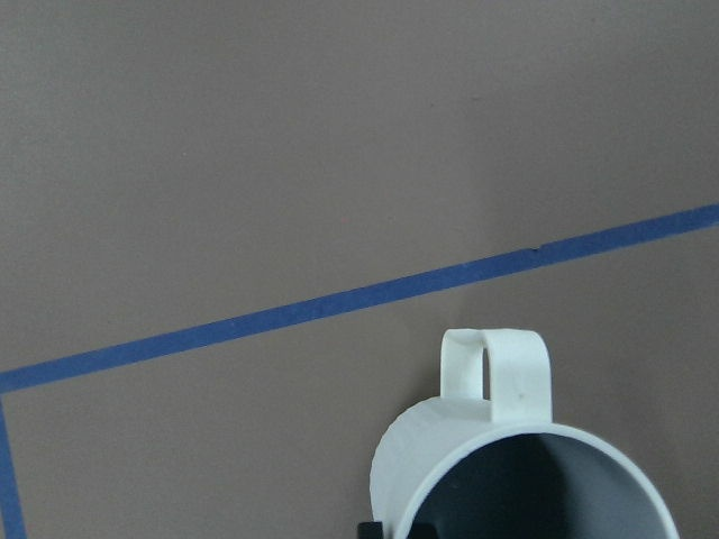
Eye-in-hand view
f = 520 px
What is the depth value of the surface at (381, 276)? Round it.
10 inches.
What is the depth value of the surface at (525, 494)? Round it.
8 inches.
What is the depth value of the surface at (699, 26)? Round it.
10 inches.
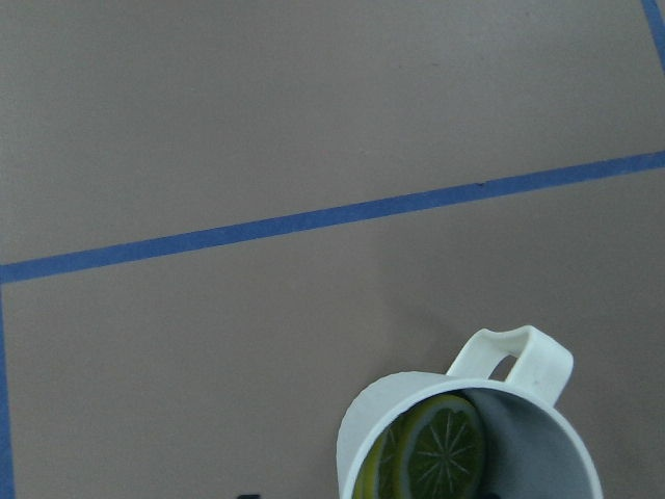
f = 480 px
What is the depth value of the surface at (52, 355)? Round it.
10 inches.
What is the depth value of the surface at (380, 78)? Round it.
11 inches.
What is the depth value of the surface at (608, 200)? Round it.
11 inches.
